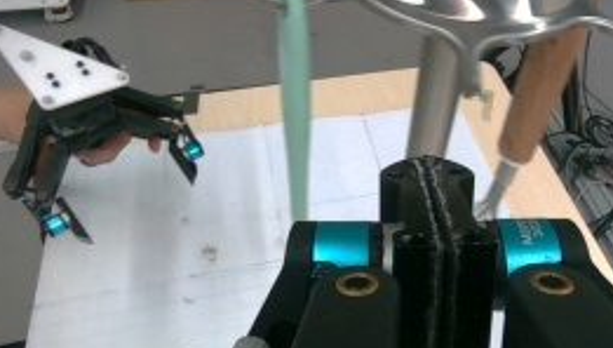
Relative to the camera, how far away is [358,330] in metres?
0.06

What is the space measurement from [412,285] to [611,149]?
1.54 metres

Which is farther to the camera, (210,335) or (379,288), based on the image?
(210,335)

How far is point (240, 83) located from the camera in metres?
1.68

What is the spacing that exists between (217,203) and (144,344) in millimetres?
169

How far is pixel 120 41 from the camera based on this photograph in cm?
184.8

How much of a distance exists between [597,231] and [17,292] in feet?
4.69

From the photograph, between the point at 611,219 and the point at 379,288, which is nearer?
the point at 379,288

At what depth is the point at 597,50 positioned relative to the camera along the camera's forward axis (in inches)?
68.47

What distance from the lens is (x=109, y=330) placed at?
0.50 m

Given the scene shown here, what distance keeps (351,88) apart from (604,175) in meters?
1.02

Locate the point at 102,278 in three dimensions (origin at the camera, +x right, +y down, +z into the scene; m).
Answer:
(-0.204, 0.106, 0.541)

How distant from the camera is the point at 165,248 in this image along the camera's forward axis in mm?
560

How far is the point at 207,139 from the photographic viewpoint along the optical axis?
2.155ft

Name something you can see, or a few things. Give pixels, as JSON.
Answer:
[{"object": "teal-handled spatula", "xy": [294, 102]}]

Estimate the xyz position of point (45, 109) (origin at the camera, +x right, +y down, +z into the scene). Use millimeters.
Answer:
(-183, -45, 386)

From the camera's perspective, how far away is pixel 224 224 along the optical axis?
1.883ft

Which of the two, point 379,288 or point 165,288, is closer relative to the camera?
point 379,288
